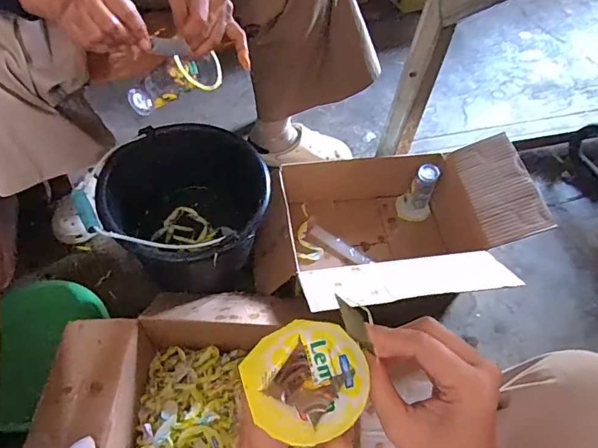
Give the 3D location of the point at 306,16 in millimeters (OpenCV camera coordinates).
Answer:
(12, -321, 712)

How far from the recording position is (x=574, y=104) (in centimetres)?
118.7

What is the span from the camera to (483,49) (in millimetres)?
1303

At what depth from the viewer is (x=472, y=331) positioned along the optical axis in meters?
0.844

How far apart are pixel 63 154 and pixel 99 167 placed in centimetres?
5.6

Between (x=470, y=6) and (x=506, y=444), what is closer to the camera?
(x=506, y=444)

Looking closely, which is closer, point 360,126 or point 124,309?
point 124,309

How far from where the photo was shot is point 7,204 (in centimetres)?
69.7

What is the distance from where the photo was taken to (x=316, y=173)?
0.953 meters

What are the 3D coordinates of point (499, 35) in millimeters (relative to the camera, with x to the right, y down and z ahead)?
(584, -551, 1346)

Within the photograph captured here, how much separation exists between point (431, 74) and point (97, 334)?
693 millimetres

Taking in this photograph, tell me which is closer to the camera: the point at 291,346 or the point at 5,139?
the point at 291,346

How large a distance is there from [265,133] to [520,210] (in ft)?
1.670

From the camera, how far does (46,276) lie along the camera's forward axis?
850 mm

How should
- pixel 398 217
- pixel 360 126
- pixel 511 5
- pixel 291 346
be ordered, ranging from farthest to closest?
1. pixel 511 5
2. pixel 360 126
3. pixel 398 217
4. pixel 291 346

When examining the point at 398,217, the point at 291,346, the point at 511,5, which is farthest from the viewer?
the point at 511,5

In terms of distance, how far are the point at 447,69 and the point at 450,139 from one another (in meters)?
0.306

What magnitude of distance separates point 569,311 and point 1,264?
964mm

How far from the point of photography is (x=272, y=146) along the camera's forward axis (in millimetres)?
974

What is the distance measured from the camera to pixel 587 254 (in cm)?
94.0

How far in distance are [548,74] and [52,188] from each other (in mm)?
1299

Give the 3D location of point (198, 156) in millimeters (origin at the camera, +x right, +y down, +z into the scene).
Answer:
(-195, -131, 886)

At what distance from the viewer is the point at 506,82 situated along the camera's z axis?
125.6 cm
